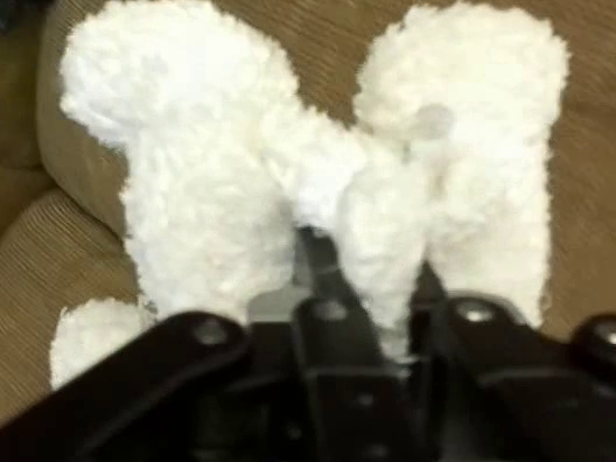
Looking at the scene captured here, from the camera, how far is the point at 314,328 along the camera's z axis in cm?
12.4

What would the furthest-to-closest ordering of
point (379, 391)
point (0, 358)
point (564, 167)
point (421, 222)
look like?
point (0, 358)
point (564, 167)
point (421, 222)
point (379, 391)

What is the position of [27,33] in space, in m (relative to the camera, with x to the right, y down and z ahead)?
(-0.217, -0.153, 0.634)

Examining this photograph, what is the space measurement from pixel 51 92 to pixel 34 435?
0.572 meters

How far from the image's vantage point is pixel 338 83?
0.412 meters

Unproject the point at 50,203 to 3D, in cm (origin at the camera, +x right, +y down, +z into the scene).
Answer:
(-21.7, -2.3, 70.0)

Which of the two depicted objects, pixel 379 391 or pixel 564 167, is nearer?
pixel 379 391

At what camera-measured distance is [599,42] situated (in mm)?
374

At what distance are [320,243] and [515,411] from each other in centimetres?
6.0

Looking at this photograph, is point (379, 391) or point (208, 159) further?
point (208, 159)

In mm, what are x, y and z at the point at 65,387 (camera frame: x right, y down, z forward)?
(-31, 20, 106)

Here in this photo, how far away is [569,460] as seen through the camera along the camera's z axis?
3.70 inches

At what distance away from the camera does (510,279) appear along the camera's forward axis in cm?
15.8

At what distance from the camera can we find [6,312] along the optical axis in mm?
664

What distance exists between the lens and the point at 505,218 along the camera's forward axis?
0.156 metres

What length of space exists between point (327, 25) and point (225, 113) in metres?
0.271

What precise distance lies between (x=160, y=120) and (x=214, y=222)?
2.2 cm

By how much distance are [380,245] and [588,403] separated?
0.046 metres

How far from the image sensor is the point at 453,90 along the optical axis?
0.515ft

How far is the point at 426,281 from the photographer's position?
0.146 metres

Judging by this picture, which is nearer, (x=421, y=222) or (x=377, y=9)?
(x=421, y=222)

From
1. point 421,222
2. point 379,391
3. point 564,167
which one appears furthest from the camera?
point 564,167
